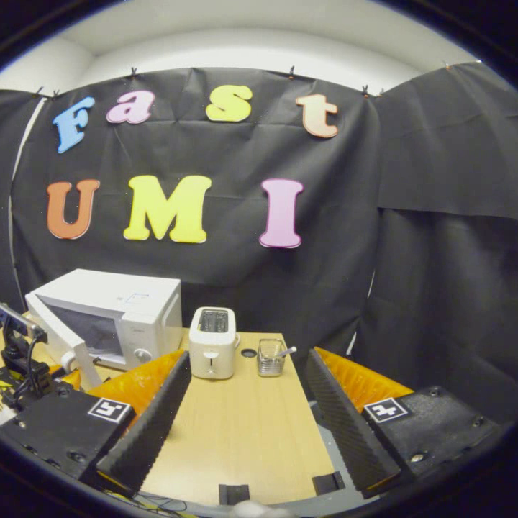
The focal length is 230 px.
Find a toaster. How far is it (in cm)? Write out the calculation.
Pixel: (212, 344)
Edge pixels: (188, 343), (239, 343)
Size in the image = 239 − 188 = 51 px
Actual size ≈ 13.7 cm
Distance = focal length × actual size / size in the image = 230 × 13.7 / 51 = 61.8 cm
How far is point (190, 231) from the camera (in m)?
0.92
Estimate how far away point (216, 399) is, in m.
0.52
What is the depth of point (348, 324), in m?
0.99
